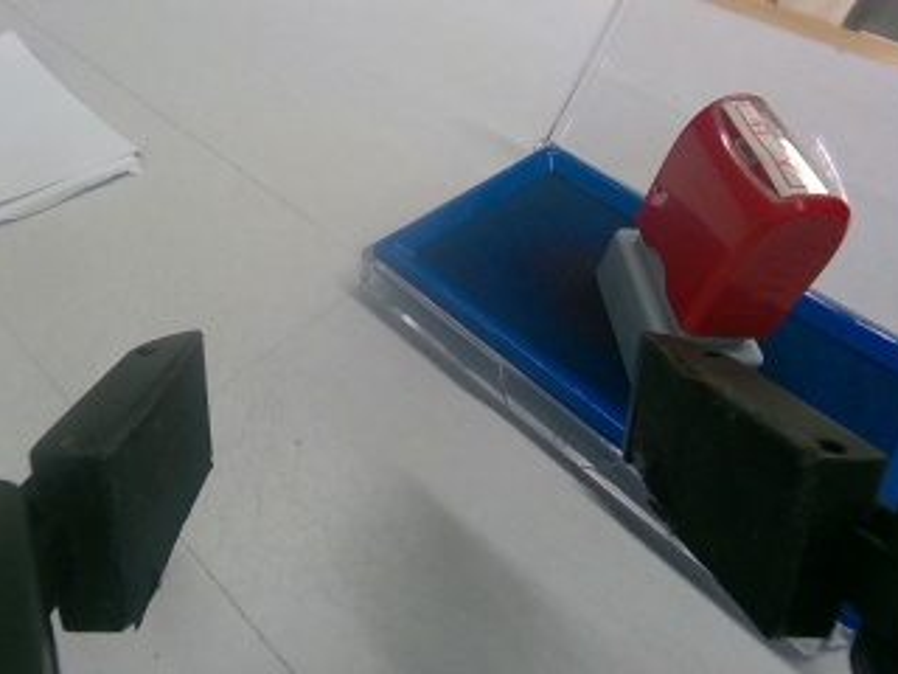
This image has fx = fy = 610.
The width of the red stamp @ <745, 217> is 40 mm.
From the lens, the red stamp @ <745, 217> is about 114 mm away.
